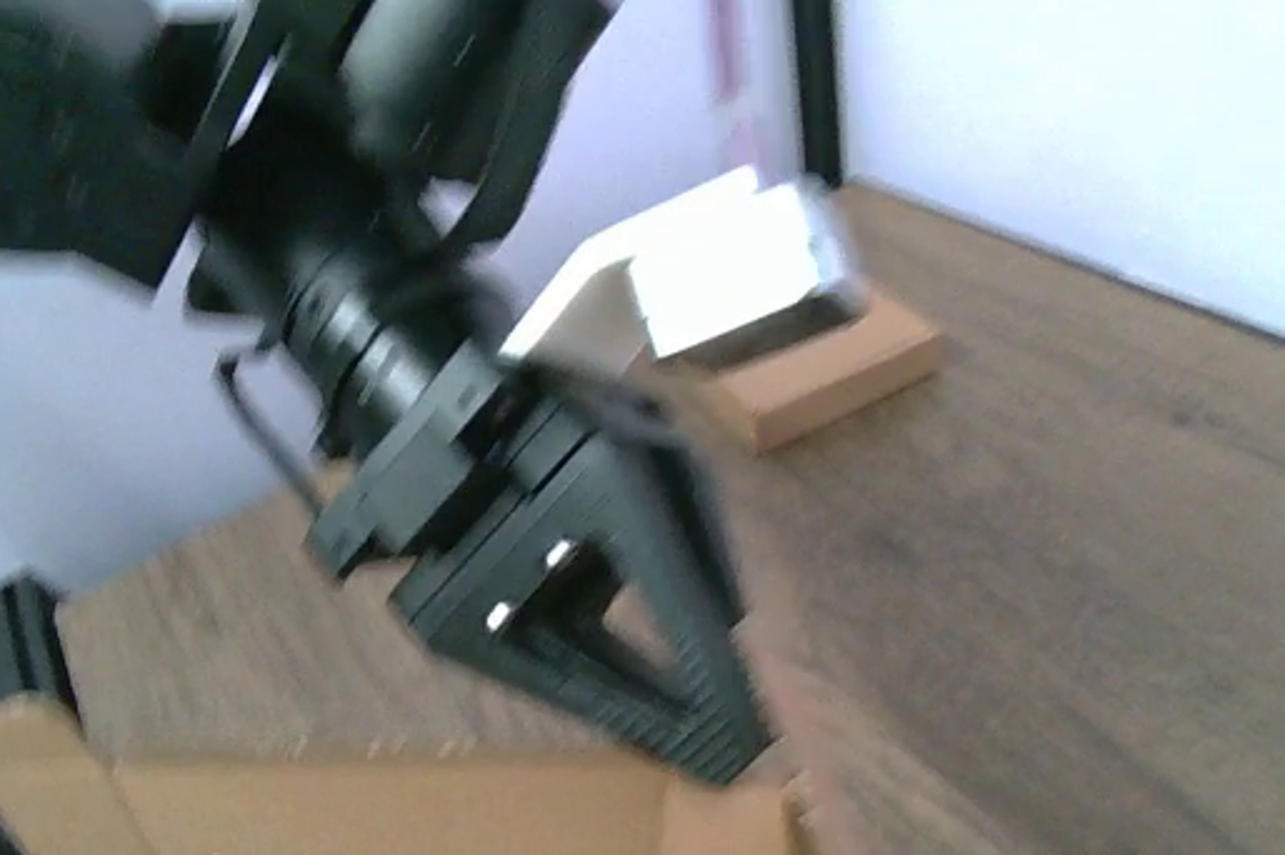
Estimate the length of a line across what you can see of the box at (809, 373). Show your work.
Actual size ≈ 14.5 cm
Endpoints: (717, 417), (925, 320)
Apparent size = √((925 - 717)² + (417 - 320)²) = 230 px
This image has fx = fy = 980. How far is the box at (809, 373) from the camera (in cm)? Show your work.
Distance from the camera = focal length × actual size / apparent size = 980 × 14.5 / 230 = 61.8 cm
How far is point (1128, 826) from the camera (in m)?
0.401
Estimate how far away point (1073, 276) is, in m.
0.674
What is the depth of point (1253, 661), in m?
0.442
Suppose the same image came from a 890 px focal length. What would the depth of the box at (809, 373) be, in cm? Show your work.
Distance from the camera = focal length × actual size / apparent size = 890 × 14.5 / 230 = 56.1 cm
